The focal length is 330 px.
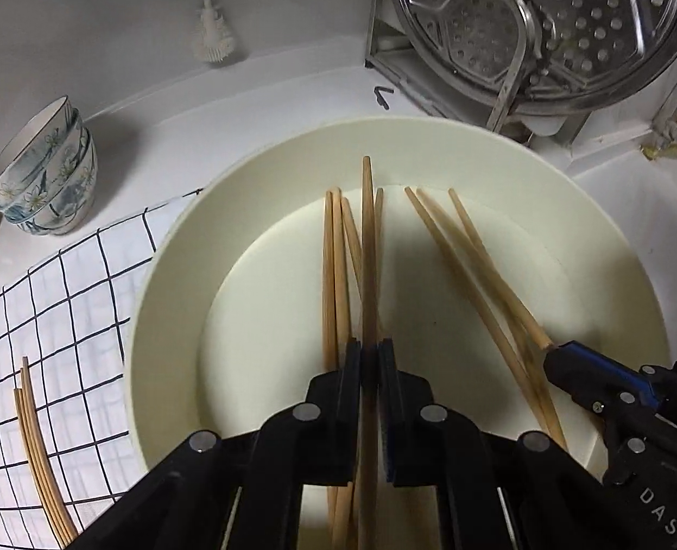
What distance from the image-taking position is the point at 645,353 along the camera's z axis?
0.134 metres

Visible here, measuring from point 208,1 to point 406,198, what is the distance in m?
0.274

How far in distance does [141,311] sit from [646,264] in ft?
1.402

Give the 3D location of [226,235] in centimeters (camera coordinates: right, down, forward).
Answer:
(-6.5, -2.2, 18.3)

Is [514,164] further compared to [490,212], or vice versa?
[490,212]

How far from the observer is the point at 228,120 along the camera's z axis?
309 mm

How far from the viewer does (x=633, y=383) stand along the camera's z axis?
0.288 ft

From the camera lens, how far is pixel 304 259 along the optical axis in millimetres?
204

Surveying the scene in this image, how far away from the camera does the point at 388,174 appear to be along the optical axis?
22.2cm

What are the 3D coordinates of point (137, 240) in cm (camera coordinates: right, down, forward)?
(-15.5, -2.5, 22.0)

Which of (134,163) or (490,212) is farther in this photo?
(134,163)

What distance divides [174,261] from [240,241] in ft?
0.176

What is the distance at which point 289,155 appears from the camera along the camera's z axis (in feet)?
0.602

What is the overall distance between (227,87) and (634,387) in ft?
1.396

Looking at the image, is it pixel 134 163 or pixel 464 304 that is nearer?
pixel 464 304

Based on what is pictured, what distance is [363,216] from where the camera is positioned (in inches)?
7.98

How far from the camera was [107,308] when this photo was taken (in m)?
0.208

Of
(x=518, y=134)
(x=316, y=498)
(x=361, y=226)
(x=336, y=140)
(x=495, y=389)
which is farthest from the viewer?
(x=518, y=134)

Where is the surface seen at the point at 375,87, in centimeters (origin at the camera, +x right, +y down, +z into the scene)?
(3.9, -21.4, 33.5)

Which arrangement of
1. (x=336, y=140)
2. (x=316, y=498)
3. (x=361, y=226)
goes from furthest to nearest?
(x=361, y=226) → (x=336, y=140) → (x=316, y=498)

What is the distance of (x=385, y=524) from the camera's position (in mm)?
133

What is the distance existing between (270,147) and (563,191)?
0.189 m

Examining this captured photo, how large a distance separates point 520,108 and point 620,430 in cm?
24.0
